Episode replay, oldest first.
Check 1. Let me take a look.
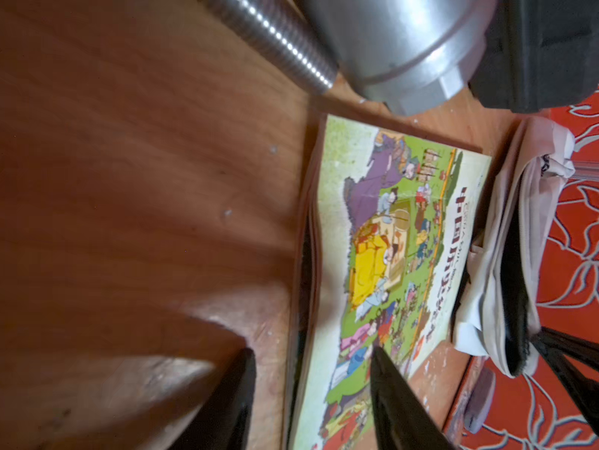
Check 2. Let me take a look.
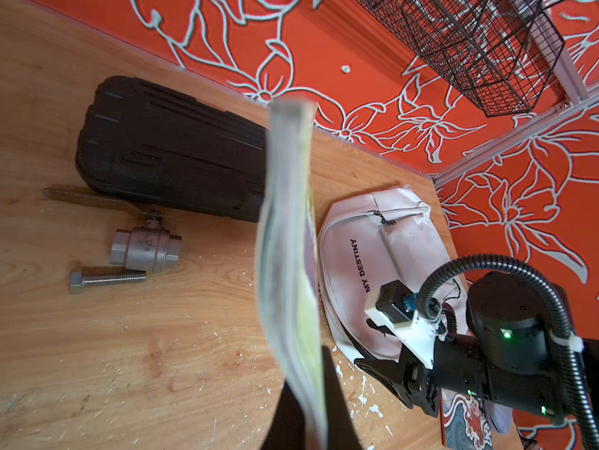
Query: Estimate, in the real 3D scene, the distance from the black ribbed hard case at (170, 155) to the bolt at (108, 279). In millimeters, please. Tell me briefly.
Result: Somewhere around 142 mm.
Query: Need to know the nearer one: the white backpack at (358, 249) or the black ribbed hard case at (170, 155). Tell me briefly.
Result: The black ribbed hard case is nearer the lens.
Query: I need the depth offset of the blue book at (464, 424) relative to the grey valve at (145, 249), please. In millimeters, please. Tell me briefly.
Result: Roughly 222 mm farther from the camera.
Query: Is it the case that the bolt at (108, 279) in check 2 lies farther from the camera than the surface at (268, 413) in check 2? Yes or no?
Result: no
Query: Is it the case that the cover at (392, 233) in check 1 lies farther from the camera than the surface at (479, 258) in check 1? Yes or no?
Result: no
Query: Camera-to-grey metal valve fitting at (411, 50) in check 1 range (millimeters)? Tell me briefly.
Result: 65 mm.
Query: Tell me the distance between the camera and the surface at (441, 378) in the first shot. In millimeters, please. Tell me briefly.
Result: It's about 332 mm away.
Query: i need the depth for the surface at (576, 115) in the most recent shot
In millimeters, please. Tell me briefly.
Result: Roughly 625 mm from the viewpoint.
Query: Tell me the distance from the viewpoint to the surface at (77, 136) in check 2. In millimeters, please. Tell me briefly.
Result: Roughly 318 mm from the viewpoint.
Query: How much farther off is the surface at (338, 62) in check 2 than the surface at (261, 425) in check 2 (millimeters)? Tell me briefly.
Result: It's 173 mm deeper.
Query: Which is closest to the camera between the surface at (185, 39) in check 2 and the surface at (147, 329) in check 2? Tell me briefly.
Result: Should be the surface at (147, 329) in check 2.
